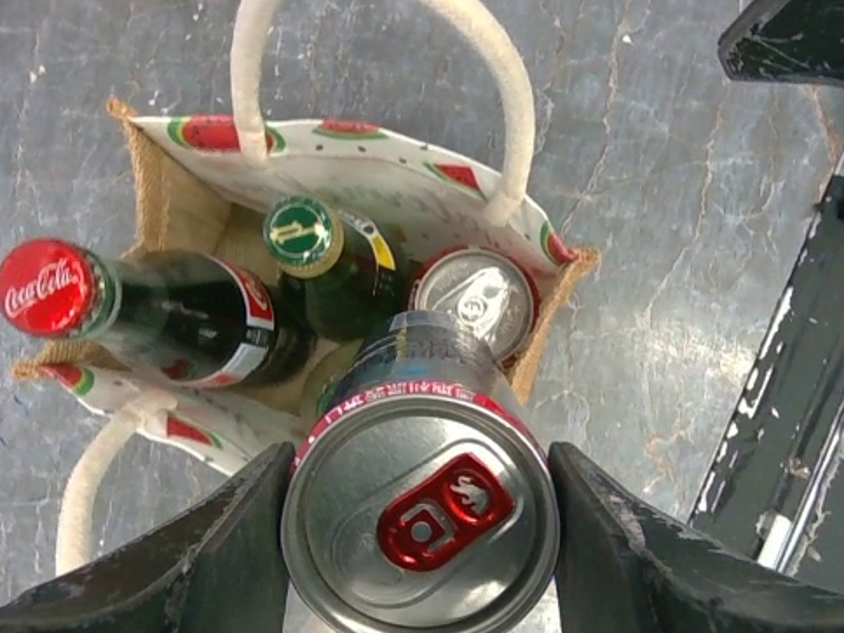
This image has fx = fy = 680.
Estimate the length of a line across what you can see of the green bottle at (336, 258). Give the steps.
Actual size ~ 4.9 cm
Endpoints: (287, 293), (377, 230)
Size in the image = sqrt((377 - 287)**2 + (293 - 230)**2) = 110 px
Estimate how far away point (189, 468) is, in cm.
42.4
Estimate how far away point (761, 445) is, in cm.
41.9
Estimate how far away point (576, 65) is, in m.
0.425
